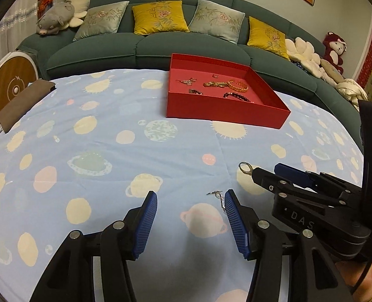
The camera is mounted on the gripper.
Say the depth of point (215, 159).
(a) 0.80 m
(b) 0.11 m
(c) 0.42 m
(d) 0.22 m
d
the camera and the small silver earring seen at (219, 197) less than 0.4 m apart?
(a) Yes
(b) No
a
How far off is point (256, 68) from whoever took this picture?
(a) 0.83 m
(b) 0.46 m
a
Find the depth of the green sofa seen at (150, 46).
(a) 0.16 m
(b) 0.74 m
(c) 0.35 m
b
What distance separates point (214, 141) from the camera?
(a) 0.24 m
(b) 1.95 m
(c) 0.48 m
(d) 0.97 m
a
